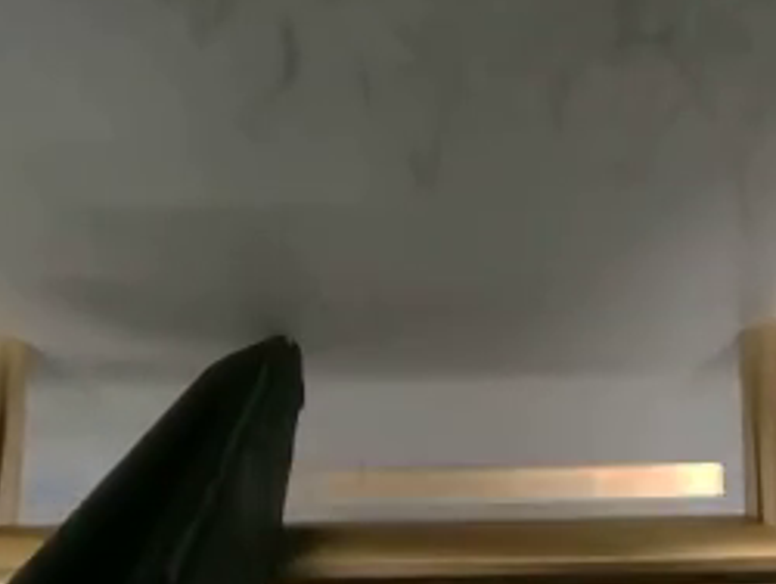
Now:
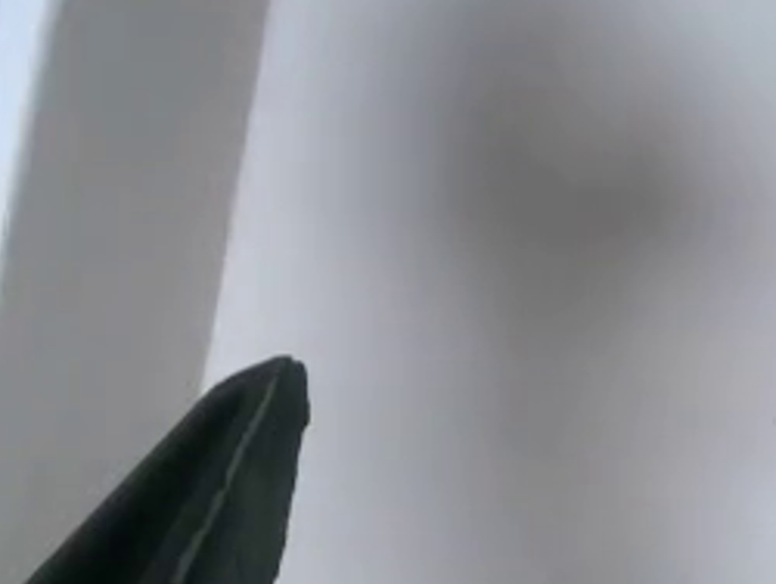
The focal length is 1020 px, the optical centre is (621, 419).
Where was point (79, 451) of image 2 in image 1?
out of view
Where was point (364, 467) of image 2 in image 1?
out of view
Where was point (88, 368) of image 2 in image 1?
out of view
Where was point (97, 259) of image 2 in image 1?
out of view
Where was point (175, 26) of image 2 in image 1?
out of view
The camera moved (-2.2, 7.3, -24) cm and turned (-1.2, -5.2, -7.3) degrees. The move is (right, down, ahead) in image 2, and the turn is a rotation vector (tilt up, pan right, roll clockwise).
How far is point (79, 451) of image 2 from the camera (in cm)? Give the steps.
Same point in image 1: out of view, so can't triangulate
Depth by eye ≈ 32.5 cm
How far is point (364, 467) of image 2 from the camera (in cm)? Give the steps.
Same point in image 1: out of view, so can't triangulate
Depth by eye ≈ 41.5 cm
